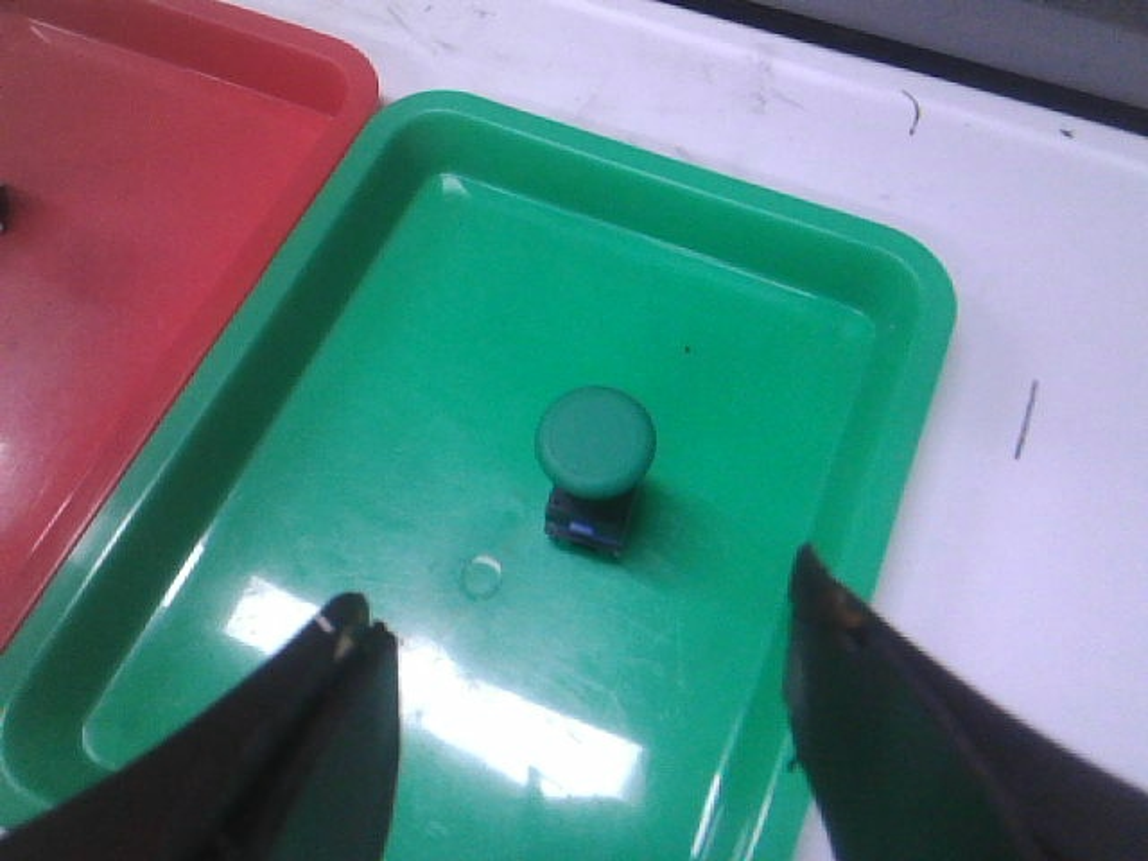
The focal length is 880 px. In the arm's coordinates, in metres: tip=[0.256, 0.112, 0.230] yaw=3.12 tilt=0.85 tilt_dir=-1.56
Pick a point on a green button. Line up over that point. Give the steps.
Green button: at (596, 440)
Going straight down, the gripper lands at: (614, 793)
Offset right in the picture ≈ -0.001 m
Offset up in the picture ≈ 0.094 m
Picture right, in the arm's axes = (cos(yaw), sin(yaw)) = (cos(3.12), sin(3.12)) = (-1.000, 0.022)
Picture up, in the arm's axes = (-sin(yaw), cos(yaw)) = (-0.022, -1.000)
Move = offset right × picture right + offset up × picture up = -0.001 × (-1.000, 0.022) + 0.094 × (-0.022, -1.000) = (-0.001, -0.094) m
Target = tip + move = (0.256, 0.112) + (-0.001, -0.094) = (0.255, 0.018) m
Distance to move = √((-0.001)² + (-0.094)²) = 0.094 m
Already lined up (within 0.02 m)? 0.094 ≥ 0.02, so no
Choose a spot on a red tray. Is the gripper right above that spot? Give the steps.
Red tray: at (173, 130)
Going straight down, the gripper lands at: (614, 793)
Offset right in the picture ≈ -0.200 m
Offset up in the picture ≈ 0.294 m
Picture right, in the arm's axes = (cos(yaw), sin(yaw)) = (cos(3.12), sin(3.12)) = (-1.000, 0.022)
Picture up, in the arm's axes = (-sin(yaw), cos(yaw)) = (-0.022, -1.000)
Move = offset right × picture right + offset up × picture up = -0.200 × (-1.000, 0.022) + 0.294 × (-0.022, -1.000) = (0.194, -0.298) m
Target = tip + move = (0.256, 0.112) + (0.194, -0.298) = (0.450, -0.186) m
Distance to move = √(0.194² + (-0.298)²) = 0.356 m
Lined up (within 0.02 m)? 0.356 ≥ 0.02, so no
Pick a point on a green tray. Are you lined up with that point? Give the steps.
Green tray: at (495, 259)
Going straight down, the gripper lands at: (614, 793)
Offset right in the picture ≈ -0.046 m
Offset up in the picture ≈ 0.218 m
Picture right, in the arm's axes = (cos(yaw), sin(yaw)) = (cos(3.12), sin(3.12)) = (-1.000, 0.022)
Picture up, in the arm's axes = (-sin(yaw), cos(yaw)) = (-0.022, -1.000)
Move = offset right × picture right + offset up × picture up = -0.046 × (-1.000, 0.022) + 0.218 × (-0.022, -1.000) = (0.041, -0.219) m
Target = tip + move = (0.256, 0.112) + (0.041, -0.219) = (0.297, -0.107) m
Distance to move = √(0.041² + (-0.219)²) = 0.223 m
Lined up (within 0.02 m)? 0.223 ≥ 0.02, so no
